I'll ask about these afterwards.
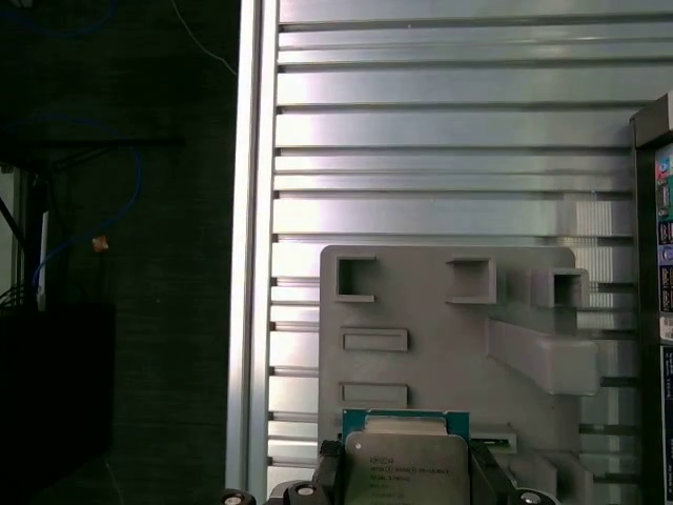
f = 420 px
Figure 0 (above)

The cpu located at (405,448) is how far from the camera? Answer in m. 0.15
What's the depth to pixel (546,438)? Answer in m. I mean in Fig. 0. 0.35
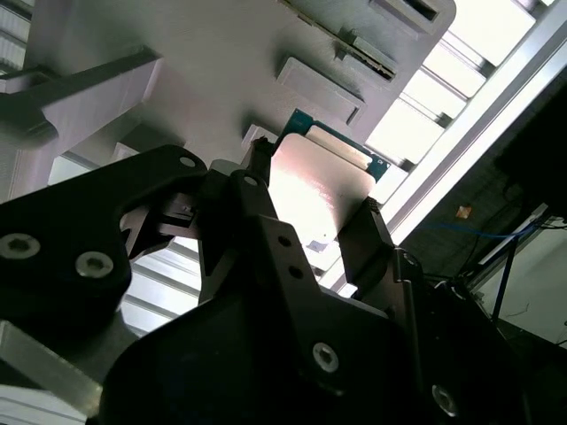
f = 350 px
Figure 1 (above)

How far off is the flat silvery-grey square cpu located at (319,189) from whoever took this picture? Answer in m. 0.15
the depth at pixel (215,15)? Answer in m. 0.21
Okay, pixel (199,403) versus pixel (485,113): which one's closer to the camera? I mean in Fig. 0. pixel (485,113)
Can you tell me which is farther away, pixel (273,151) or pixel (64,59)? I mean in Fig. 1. pixel (64,59)
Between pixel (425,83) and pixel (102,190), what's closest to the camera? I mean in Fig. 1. pixel (102,190)
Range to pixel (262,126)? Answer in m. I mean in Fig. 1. 0.24
